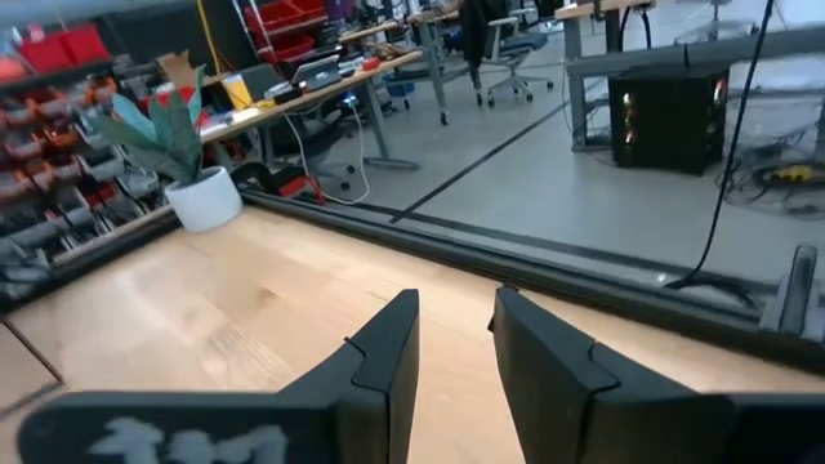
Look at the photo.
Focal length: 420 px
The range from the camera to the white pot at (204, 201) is 63.8 cm.
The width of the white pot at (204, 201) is 9.7 cm.
